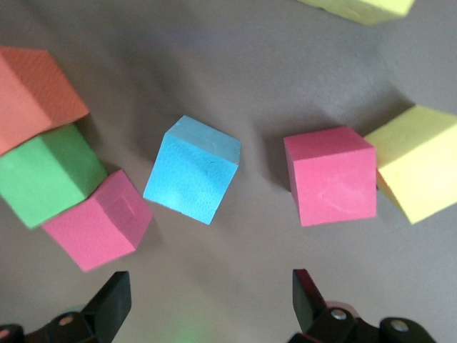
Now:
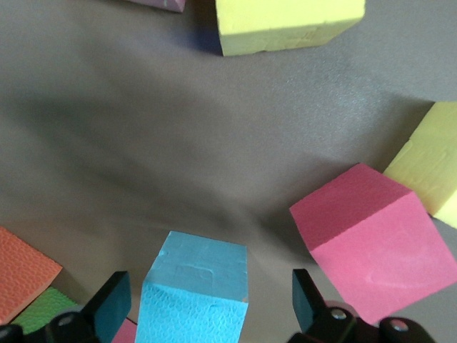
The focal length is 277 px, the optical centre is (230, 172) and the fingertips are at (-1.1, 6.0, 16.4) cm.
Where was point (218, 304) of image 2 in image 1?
[216, 161]
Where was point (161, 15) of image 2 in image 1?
out of view
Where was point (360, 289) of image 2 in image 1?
[312, 200]
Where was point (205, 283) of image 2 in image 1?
[209, 148]
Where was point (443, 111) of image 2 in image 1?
[416, 112]
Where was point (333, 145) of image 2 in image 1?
[335, 105]
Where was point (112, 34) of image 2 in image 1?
out of view
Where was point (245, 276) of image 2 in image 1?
[238, 155]
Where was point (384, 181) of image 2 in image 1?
[359, 139]
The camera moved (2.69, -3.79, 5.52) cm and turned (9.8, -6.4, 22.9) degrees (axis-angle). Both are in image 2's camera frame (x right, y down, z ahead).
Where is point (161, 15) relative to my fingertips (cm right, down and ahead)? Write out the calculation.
Match in image 1: out of view, so can't triangulate
Depth ~ 17.2 cm
Right of the camera ~ -4.3 cm
Down from the camera ~ -9.9 cm
From the fingertips = (right, down, depth) - fingertips = (-4.3, -9.9, 17.2) - (-1.1, 6.0, 16.4) = (-3.2, -15.9, 0.8) cm
Is that point where the fingertips would close? no
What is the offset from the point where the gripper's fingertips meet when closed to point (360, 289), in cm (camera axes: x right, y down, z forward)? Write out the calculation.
Match in image 1: (312, 200)
Lens distortion: small
With the camera's turn undone = (312, 200) rotated by (-9.8, 6.4, -22.9) degrees = (363, 207)
Parallax in y = 207 - 289 = -82 px
Pixels from centre = 207 - 172 = 35 px
Depth = (focal length * move down - pixels from centre * move ahead) / parallax = (277 * (-3.79) - 35 * 5.52) / (-82) = (-1049.83 - 193.2) / (-82) = -1243.03 / (-82) = 15.2 cm
Right of the camera = (x - centre x) * depth / focal length = (360 - 230) * 15.2 / 277 = 7.1 cm
Down from the camera = (y - centre y) * depth / focal length = (289 - 172) * 15.2 / 277 = 6.4 cm
From the fingertips = (right, down, depth) - fingertips = (7.1, 6.4, 15.2) - (-1.1, 6.0, 16.4) = (8.2, 0.4, -1.2) cm
Is that point where the fingertips would close? no
